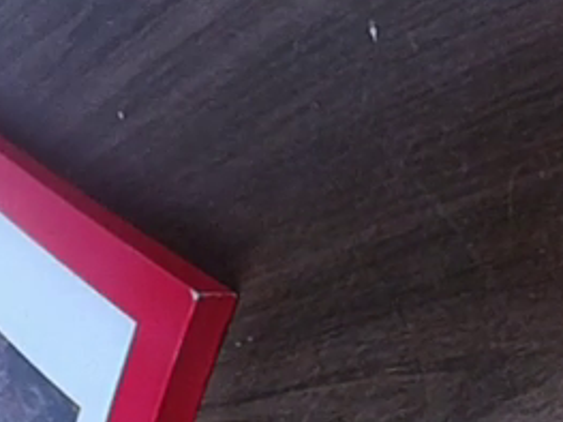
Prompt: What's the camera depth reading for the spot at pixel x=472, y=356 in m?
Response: 0.186 m

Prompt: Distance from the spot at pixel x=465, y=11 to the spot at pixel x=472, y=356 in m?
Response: 0.097 m

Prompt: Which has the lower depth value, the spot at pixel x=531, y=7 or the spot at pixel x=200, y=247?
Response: The spot at pixel x=531, y=7

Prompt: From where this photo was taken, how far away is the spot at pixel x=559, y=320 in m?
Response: 0.174 m

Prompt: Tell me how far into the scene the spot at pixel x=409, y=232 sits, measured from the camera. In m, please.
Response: 0.200 m

